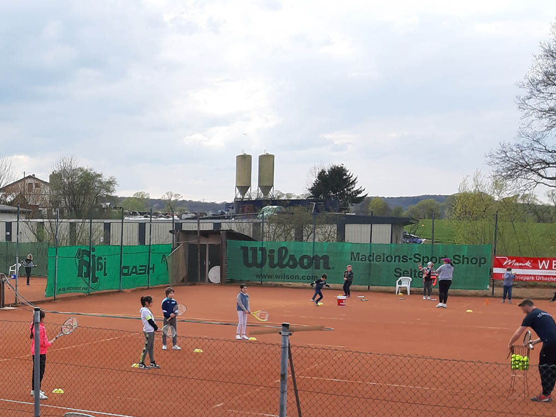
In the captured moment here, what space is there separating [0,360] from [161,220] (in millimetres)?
40248

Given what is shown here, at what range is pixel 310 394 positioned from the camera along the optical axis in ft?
33.3

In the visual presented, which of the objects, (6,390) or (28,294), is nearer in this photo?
(6,390)

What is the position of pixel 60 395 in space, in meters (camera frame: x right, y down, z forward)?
(-3.42, 2.94, 9.73)

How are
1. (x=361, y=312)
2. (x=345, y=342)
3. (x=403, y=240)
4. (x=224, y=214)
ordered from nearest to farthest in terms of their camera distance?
(x=345, y=342) → (x=361, y=312) → (x=403, y=240) → (x=224, y=214)

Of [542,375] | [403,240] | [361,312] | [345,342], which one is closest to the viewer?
[542,375]

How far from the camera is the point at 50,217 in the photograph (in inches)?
1704

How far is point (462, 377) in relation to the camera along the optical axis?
11.6 m

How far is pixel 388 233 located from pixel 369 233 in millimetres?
1775

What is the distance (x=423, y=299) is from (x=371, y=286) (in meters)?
4.25

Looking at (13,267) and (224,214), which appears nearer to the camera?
(13,267)

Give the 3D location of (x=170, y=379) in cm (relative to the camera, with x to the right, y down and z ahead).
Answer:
(-189, 302, 1095)

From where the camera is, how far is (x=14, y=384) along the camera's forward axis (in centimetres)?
1049

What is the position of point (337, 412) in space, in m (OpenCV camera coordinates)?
(0.86, 2.95, 9.08)

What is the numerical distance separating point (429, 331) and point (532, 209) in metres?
30.0

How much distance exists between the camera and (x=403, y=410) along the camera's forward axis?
362 inches

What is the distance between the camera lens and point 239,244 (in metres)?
33.8

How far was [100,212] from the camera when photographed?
56.3 meters

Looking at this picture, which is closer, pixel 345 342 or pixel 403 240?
pixel 345 342

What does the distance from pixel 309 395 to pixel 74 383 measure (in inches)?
157

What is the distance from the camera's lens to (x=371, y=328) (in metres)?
18.5

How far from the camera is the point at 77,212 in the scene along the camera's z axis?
182 feet

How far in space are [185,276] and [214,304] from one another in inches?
348
